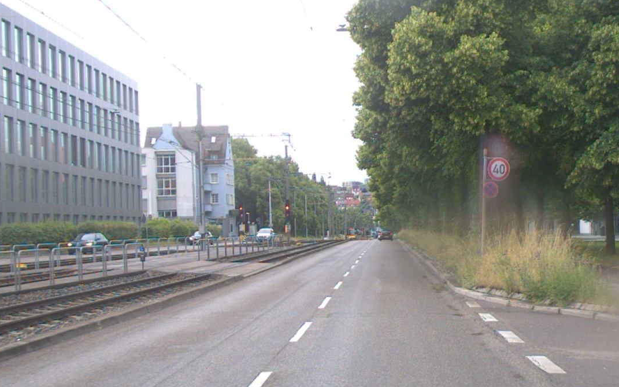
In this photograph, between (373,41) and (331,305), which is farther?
(373,41)

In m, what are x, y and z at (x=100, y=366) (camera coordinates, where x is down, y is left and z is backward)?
(1.94, 2.44, -11.24)

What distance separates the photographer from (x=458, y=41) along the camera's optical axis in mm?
28436

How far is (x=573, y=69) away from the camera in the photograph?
29998 mm

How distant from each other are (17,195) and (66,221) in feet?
16.5

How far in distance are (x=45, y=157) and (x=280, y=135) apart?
28.7 metres

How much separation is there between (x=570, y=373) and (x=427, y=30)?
18724 millimetres

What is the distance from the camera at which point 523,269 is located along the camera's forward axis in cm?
1906

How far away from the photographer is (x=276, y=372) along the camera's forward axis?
33.9 feet

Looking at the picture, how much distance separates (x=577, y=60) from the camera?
3084 centimetres

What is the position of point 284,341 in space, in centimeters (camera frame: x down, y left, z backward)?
(200, 35, -1335)

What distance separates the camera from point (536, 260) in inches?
795

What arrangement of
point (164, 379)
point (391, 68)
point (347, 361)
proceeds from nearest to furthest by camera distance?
1. point (164, 379)
2. point (347, 361)
3. point (391, 68)

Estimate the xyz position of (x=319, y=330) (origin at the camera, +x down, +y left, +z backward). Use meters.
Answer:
(2.04, -0.16, -14.62)

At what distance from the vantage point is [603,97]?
29.1 m

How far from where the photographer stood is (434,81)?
2739 cm

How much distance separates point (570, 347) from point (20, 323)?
924 centimetres

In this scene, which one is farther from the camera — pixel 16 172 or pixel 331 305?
pixel 16 172

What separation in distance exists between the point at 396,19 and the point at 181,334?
17866mm

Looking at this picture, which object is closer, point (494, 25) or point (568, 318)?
point (568, 318)

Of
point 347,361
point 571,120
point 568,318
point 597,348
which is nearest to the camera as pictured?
point 347,361

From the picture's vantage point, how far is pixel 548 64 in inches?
1216

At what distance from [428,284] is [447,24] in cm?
736
